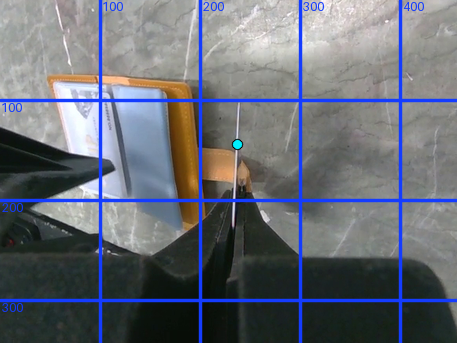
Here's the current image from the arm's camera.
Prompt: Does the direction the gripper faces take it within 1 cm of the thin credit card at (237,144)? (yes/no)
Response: no

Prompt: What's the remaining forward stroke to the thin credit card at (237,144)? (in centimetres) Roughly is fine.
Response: around 5 cm

